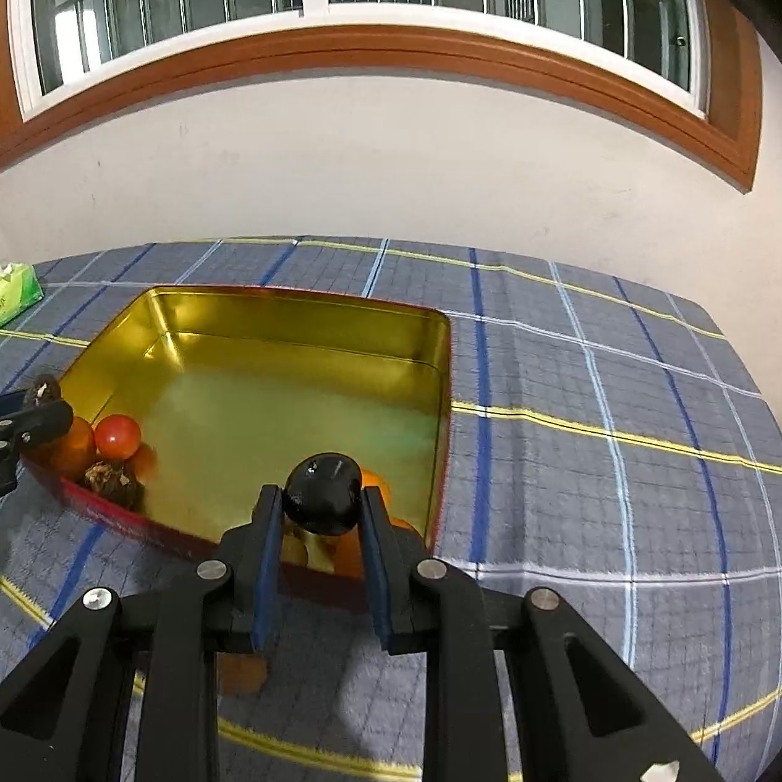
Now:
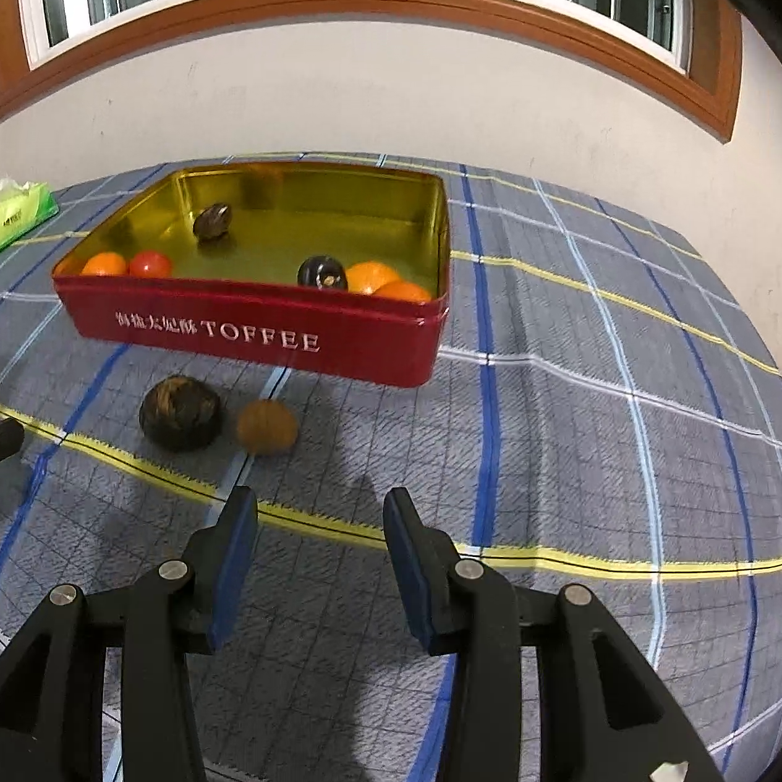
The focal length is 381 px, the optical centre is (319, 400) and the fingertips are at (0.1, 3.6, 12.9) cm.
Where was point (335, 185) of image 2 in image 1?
[329, 316]
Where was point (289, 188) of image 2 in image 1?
[276, 316]
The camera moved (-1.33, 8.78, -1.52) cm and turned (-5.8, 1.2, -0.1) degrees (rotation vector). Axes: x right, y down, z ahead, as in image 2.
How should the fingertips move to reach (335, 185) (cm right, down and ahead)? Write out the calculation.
Same point in image 1: (329, 316)
Lens distortion: too large to triangulate
Estimated depth ≈ 27.3 cm
Right of the camera ≈ 1.3 cm
Down from the camera ≈ -17.4 cm
Offset = (right, down, depth) − fingertips = (1.3, -17.4, 27.3) − (0.1, 3.6, 12.9) = (1.2, -21.0, 14.4) cm
Between the fingers? no
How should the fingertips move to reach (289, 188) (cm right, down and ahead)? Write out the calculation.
Same point in image 1: (276, 316)
Lens distortion: too large to triangulate
Estimated depth ≈ 28.4 cm
Right of the camera ≈ -2.6 cm
Down from the camera ≈ -17.8 cm
Offset = (right, down, depth) − fingertips = (-2.6, -17.8, 28.4) − (0.1, 3.6, 12.9) = (-2.7, -21.4, 15.5) cm
Between the fingers? no
